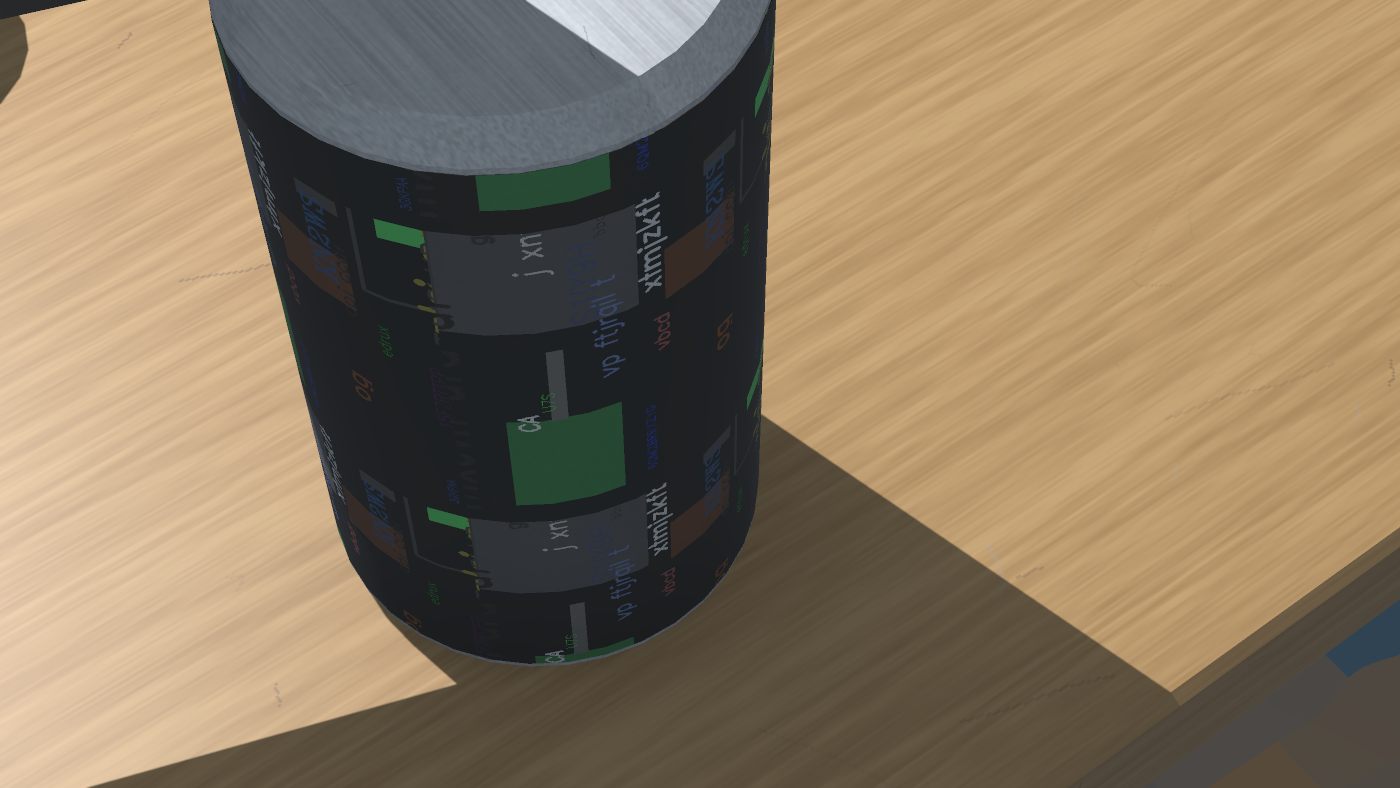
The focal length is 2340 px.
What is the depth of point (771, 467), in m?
0.371
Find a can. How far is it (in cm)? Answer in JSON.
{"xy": [521, 297], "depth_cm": 27.2}
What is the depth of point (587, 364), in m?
0.286
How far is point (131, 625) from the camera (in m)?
0.355
